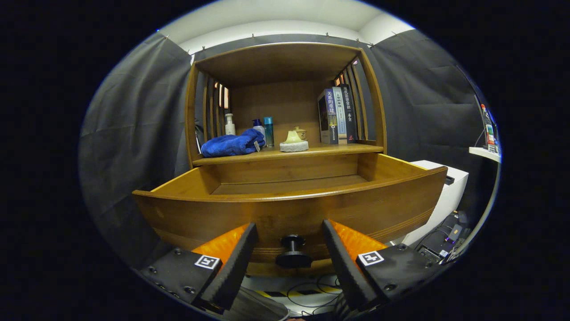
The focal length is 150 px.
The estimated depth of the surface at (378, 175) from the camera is 35.9 cm.
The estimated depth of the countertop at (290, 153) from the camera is 36.0 cm.
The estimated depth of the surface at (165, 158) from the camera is 72.2 cm.
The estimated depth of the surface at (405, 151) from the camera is 98.8 cm.
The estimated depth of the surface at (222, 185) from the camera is 49.8 cm.
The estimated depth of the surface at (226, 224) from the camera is 14.6 cm.
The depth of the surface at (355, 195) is 14.2 cm.
